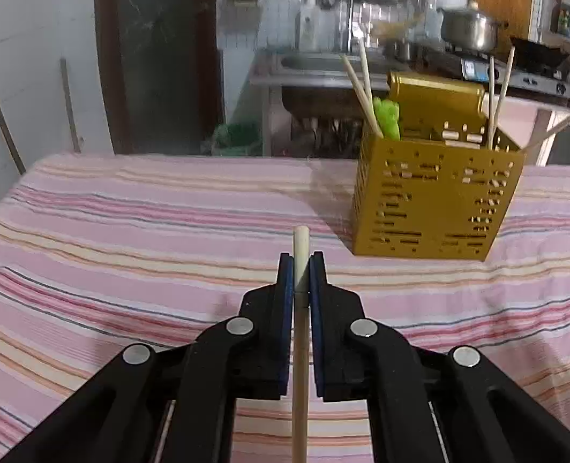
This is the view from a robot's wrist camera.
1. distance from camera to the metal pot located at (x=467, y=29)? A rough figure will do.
I'd estimate 93 centimeters.
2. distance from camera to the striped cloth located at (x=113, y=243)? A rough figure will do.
I'd estimate 32 centimeters.
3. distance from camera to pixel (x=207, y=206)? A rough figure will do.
I'd estimate 38 centimeters.
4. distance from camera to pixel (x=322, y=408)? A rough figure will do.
I'd estimate 21 centimeters.
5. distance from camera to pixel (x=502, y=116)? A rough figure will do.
I'd estimate 103 centimeters.
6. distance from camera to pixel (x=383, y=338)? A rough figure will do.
I'd estimate 7 centimeters.
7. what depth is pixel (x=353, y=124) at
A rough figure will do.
Roughly 117 centimeters from the viewpoint.
